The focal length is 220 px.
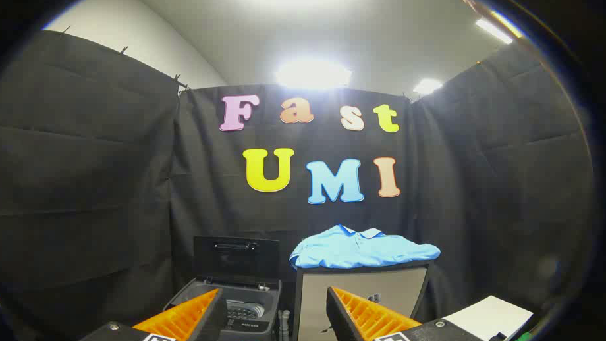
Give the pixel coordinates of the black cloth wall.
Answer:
(72, 206)

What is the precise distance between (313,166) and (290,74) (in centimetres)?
168.0

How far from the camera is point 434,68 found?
2137 mm

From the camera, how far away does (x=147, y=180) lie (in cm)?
94.7

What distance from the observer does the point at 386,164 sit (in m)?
1.317

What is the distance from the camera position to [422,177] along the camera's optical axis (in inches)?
48.89

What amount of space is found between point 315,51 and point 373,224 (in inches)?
87.28

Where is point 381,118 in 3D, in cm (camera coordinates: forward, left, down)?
(143.6, -56.1, -44.1)

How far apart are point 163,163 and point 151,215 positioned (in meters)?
0.369

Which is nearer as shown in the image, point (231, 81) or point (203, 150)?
point (203, 150)

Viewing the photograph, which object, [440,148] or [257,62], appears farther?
[257,62]

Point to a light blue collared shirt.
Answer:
(359, 249)

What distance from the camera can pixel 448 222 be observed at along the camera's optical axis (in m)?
0.952

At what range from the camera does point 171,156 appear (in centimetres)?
116.4

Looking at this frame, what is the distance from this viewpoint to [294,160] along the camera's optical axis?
134.1 cm

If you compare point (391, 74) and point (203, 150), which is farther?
point (391, 74)

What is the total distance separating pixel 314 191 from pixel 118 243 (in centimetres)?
112.0

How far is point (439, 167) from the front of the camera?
111.6 centimetres

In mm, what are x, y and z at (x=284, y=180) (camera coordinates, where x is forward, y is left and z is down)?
(1297, 112, 69)
